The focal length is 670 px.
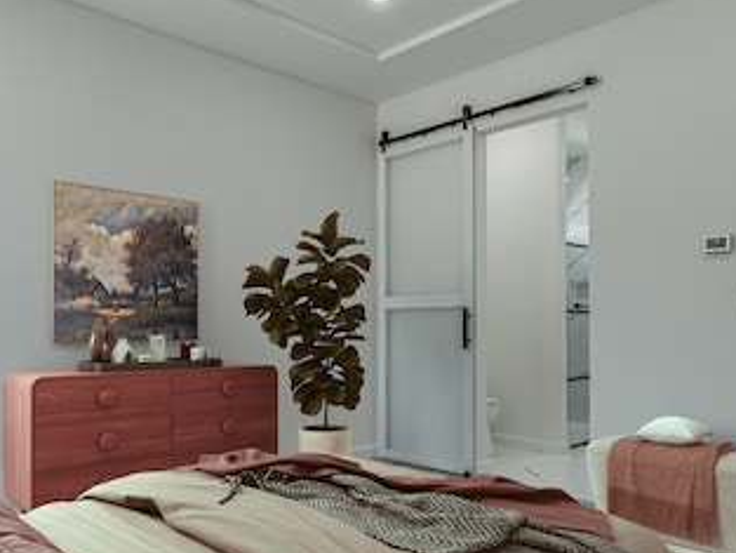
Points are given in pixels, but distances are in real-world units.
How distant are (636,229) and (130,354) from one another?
2939 millimetres

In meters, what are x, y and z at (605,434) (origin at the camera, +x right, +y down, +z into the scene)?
(1.39, 0.93, 3.88)

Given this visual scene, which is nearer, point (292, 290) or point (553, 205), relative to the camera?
point (292, 290)

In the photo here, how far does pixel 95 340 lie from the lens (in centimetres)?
352

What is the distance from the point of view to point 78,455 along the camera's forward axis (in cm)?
313

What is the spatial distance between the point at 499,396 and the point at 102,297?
12.0 ft

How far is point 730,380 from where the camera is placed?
342cm

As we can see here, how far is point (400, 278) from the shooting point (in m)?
5.26

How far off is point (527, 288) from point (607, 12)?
2.44 m

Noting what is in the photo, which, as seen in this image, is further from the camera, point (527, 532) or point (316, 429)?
point (316, 429)

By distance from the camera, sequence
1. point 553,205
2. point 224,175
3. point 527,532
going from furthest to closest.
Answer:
point 553,205, point 224,175, point 527,532

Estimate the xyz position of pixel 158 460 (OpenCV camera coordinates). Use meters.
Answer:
(-1.10, 0.97, 3.42)

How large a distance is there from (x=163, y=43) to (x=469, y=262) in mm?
2427

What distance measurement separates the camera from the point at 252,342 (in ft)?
14.8

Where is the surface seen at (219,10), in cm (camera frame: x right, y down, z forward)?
(-84, -148, 389)

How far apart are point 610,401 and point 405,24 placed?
2554 mm

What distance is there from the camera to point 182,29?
13.6ft

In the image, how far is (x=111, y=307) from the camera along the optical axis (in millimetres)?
3805

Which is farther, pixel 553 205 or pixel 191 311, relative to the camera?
pixel 553 205

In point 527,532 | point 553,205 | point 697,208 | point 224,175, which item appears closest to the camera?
point 527,532

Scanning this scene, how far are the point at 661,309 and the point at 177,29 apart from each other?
10.6ft

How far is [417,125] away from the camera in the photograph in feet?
17.0

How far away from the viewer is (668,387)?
12.0 feet
